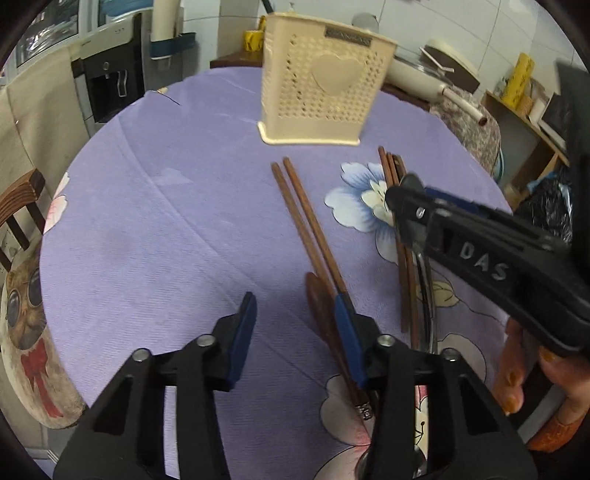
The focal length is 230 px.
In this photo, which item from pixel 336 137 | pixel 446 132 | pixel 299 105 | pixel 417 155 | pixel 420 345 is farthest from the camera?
pixel 446 132

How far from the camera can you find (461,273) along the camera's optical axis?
0.06 meters

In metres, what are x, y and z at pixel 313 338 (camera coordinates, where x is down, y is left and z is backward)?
(0.062, -0.011, -0.131)

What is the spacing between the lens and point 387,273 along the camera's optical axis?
6.59 inches

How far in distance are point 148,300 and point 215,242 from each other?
6.6 cm

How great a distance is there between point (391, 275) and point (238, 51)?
3.436 feet

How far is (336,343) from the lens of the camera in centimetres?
12.9

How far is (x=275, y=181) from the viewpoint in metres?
0.21

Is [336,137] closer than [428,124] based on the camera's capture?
Yes

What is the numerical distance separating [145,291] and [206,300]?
1.84 inches

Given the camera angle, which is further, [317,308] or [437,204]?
[317,308]

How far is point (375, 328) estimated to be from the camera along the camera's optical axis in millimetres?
82

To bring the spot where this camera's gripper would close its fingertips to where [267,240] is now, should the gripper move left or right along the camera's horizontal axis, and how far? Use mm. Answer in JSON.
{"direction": "left", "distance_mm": 21}

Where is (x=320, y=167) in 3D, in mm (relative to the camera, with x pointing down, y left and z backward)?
(-77, -27, -234)

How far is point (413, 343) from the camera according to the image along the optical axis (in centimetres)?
13.4

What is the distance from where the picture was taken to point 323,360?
0.12 m

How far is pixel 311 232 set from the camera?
0.18 metres

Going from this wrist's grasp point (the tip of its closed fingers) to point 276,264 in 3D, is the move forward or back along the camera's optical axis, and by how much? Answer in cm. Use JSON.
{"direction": "forward", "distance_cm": 2.8}

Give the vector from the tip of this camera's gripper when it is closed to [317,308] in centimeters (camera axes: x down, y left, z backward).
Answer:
(1.0, -1.5, -1.0)

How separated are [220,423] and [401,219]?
0.557 feet

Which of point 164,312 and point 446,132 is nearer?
point 164,312

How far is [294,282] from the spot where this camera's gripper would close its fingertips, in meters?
0.02

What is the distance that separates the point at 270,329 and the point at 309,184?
0.454 ft

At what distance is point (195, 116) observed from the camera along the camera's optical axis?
0.27 meters

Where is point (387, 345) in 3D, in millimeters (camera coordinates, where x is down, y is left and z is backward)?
(37, -32, -69)

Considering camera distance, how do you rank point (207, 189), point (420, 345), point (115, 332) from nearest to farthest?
point (115, 332) < point (420, 345) < point (207, 189)

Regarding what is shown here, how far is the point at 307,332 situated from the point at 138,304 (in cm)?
11.5
